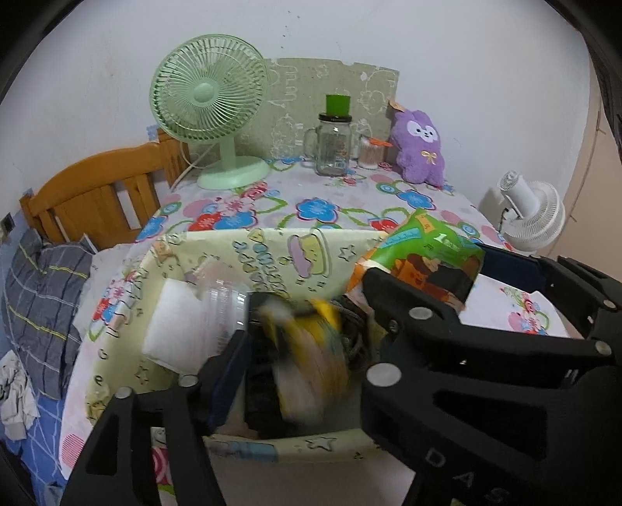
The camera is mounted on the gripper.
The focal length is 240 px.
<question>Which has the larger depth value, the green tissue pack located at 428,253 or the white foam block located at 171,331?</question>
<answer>The white foam block, it's more distant.</answer>
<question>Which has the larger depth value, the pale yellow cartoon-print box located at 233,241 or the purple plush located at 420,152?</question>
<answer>The purple plush, it's more distant.</answer>
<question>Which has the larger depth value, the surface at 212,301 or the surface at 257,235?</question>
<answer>The surface at 257,235, it's more distant.</answer>
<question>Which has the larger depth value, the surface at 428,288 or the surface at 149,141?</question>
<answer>The surface at 149,141, it's more distant.</answer>
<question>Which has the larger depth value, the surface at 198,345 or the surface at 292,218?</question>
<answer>The surface at 292,218, it's more distant.</answer>
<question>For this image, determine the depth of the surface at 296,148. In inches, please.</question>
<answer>I'd estimate 22.9 in.</answer>
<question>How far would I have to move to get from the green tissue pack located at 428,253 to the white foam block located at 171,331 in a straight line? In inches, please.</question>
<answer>Roughly 6.7 in in a straight line.</answer>
